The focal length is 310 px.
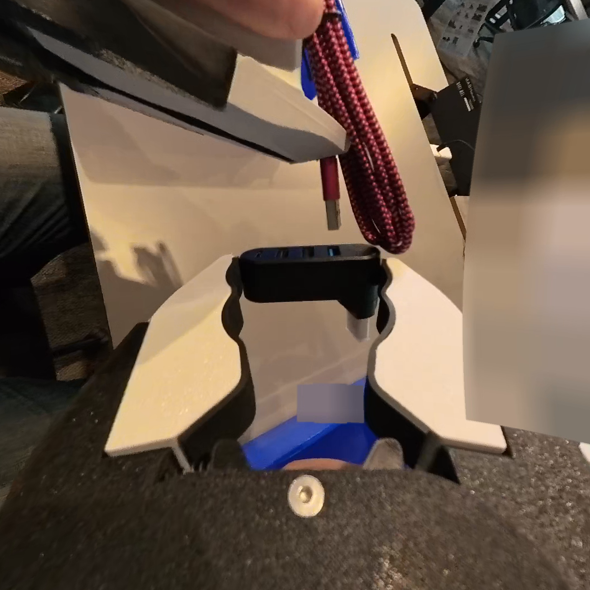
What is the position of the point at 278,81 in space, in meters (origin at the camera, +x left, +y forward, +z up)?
(0.004, 0.085, 0.061)

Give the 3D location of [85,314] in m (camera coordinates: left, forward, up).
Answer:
(0.590, 0.927, -0.053)

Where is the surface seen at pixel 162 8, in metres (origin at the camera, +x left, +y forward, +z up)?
(0.029, 0.068, 0.064)

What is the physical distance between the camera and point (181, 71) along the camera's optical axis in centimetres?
7.1

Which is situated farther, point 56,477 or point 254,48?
point 254,48

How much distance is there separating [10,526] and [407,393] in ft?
0.243

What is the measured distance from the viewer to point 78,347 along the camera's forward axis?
87.5 centimetres

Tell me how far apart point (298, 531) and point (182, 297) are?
7.4cm

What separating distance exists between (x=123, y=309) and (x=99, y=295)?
799 mm

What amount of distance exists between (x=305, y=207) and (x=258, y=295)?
0.285 m

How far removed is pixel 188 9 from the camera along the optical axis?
0.076m

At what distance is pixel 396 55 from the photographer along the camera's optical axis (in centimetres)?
60.0

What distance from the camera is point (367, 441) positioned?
1.156 feet

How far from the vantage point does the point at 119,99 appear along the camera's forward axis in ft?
0.367

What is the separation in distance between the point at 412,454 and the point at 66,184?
493 mm

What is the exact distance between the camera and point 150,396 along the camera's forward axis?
0.240ft

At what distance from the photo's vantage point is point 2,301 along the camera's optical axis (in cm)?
45.6

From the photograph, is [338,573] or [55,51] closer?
[338,573]

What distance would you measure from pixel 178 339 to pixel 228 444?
3.5cm

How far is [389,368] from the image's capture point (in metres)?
0.076
